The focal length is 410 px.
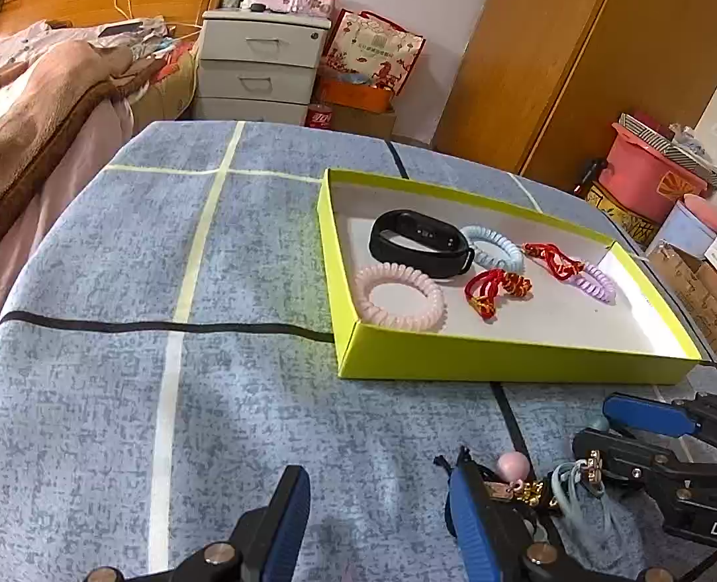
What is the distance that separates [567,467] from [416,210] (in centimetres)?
20.3

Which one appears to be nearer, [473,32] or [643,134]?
[643,134]

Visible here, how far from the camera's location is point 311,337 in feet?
0.626

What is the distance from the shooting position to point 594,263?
35.1 cm

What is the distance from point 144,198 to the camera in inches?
9.87

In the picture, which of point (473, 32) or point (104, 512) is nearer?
point (104, 512)

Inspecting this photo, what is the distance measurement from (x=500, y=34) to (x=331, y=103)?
2.309 ft

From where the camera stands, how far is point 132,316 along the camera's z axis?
174mm

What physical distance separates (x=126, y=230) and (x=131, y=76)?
963 millimetres

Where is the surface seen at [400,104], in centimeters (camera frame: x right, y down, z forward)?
(17.9, -87.3, 174.4)

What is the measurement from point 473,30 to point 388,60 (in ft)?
1.482

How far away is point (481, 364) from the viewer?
7.18 inches

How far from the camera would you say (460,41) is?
1545mm

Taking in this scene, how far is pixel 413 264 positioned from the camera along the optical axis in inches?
9.51

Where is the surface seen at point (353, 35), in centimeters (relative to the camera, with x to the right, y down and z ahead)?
(-3.1, -101.8, 137.4)

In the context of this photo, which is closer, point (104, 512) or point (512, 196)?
point (104, 512)

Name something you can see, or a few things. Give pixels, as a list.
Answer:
- wooden wardrobe [582, 34]

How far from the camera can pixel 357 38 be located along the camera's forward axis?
138.3cm
